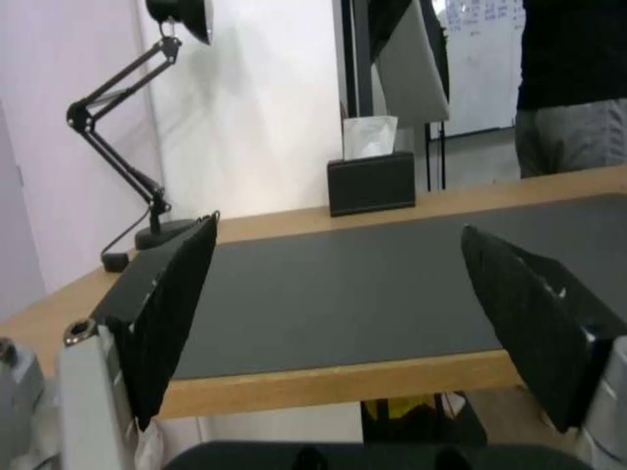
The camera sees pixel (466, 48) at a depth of 254.2 cm.
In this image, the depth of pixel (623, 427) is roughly 6.7 cm.
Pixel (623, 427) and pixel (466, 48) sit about 298.0 cm from each other.
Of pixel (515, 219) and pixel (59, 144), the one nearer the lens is pixel (515, 219).
